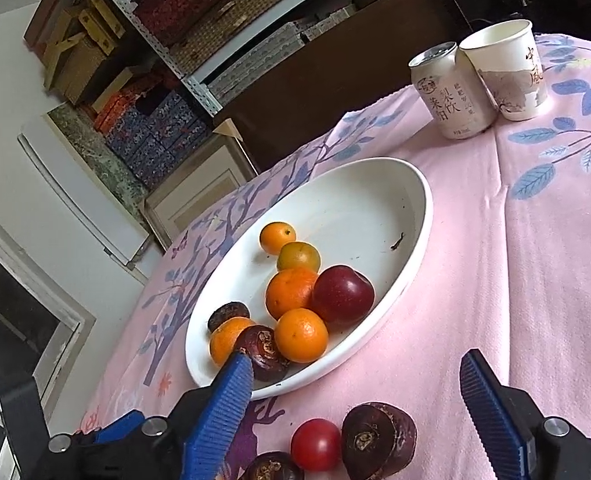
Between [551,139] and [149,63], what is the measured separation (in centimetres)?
184.7

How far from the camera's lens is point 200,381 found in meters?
0.257

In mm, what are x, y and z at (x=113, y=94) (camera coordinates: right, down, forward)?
(-876, -679, 1425)

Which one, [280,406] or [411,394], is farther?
[280,406]

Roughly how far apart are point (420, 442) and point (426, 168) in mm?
255

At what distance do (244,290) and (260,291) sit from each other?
27mm

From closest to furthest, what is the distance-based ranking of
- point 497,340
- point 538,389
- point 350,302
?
point 538,389 < point 497,340 < point 350,302

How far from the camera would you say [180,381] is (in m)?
0.351

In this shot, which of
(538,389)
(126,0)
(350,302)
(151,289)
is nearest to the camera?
(538,389)

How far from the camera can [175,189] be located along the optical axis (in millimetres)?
1446

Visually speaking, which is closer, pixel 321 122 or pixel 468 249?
pixel 468 249

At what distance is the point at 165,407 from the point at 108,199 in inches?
56.47

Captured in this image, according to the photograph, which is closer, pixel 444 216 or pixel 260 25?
pixel 444 216

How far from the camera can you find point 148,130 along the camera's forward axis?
147.2 cm

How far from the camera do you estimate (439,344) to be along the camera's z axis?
0.184 m

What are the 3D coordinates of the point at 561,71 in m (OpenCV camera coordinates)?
(0.266, -0.186, 0.267)

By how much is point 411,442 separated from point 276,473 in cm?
8.1

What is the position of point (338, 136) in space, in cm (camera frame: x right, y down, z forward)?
(6.4, -16.4, 54.4)

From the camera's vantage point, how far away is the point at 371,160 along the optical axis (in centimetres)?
33.5

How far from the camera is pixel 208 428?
0.081m

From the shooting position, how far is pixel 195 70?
118.5 cm

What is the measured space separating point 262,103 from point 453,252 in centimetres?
110.8

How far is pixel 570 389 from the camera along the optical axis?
11.1 centimetres
